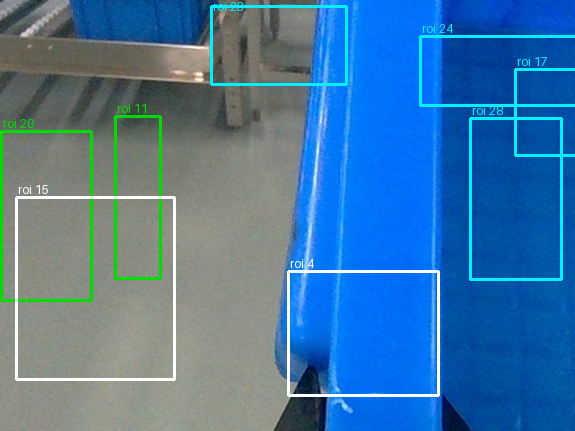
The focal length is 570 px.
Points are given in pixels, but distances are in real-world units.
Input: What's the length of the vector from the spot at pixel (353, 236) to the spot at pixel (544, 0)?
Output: I'd say 220 millimetres.
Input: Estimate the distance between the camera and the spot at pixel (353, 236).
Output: Around 79 millimetres.
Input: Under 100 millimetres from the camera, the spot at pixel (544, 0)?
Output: no
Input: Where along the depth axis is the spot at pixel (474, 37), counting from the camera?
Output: Around 263 millimetres.
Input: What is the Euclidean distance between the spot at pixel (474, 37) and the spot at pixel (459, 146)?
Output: About 50 millimetres, straight-line.
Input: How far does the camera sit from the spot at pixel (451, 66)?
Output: It's 278 millimetres away.
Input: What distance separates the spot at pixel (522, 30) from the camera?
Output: About 260 millimetres.
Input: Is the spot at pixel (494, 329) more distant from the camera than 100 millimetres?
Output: yes
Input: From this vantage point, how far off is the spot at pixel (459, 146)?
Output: Roughly 263 millimetres from the viewpoint.
